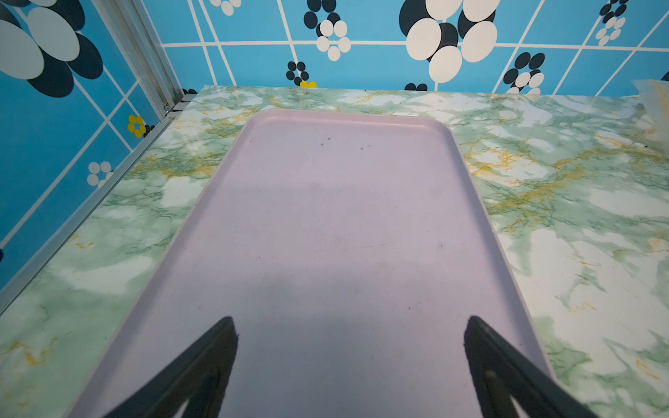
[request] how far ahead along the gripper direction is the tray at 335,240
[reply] For the fingertips to be even with the tray, the arm must advance 11.4 centimeters.
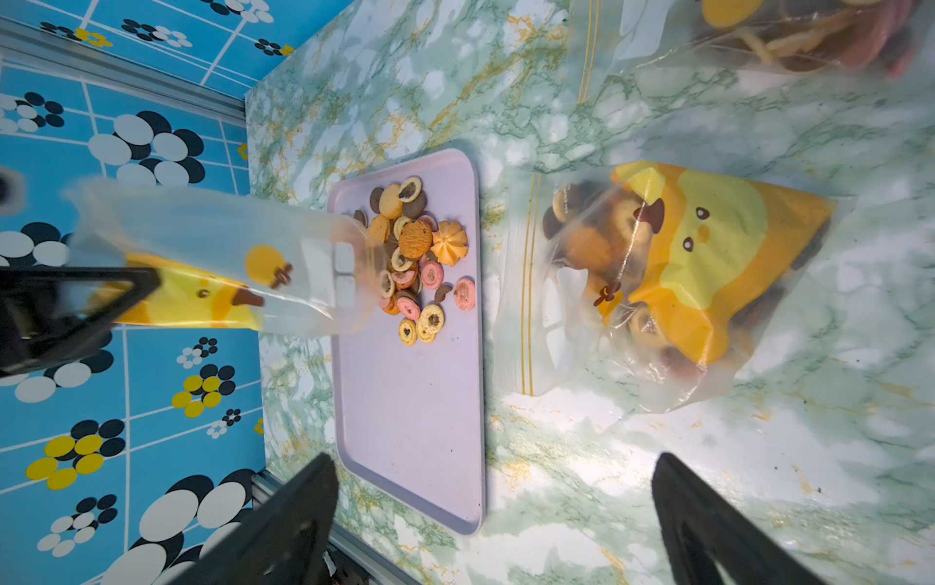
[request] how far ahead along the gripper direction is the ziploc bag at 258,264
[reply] For the fingertips to be even with the ziploc bag at 258,264, the arm must advance 17.2 centimeters.
